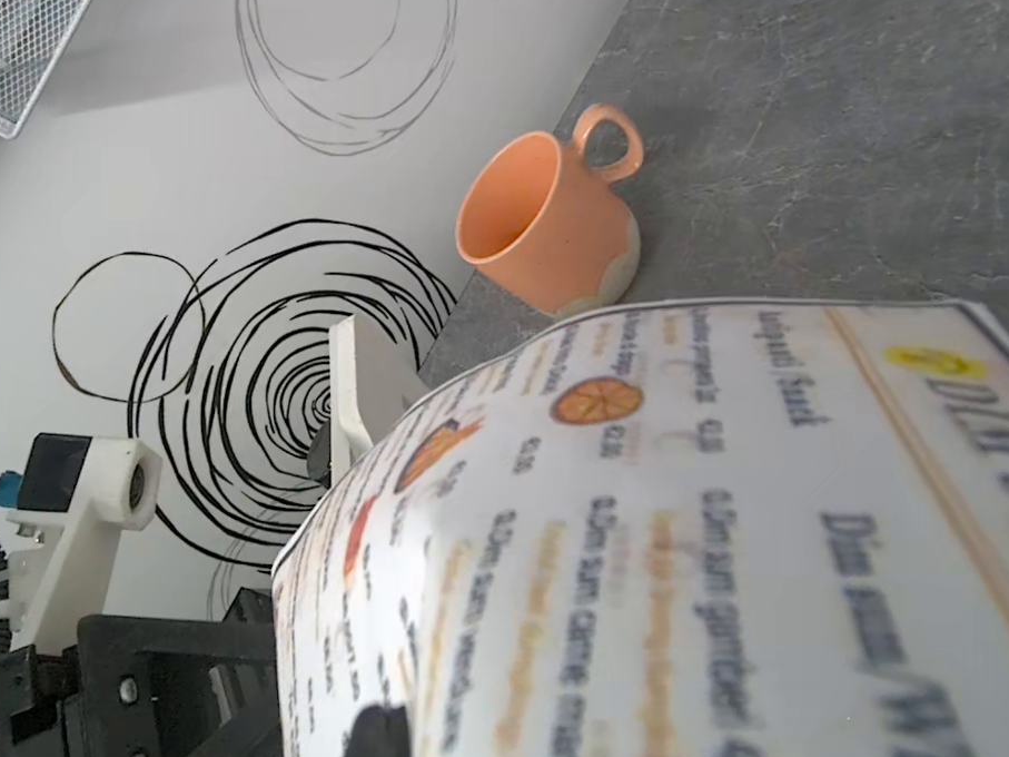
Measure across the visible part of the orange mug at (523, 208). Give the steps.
Actual span ≈ 11.0 cm
Endpoints: (461, 207), (630, 212)
Apparent span = √((630 - 461)² + (212 - 207)²) = 169 px
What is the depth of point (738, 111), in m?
0.480
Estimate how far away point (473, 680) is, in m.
0.071
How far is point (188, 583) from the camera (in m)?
0.676
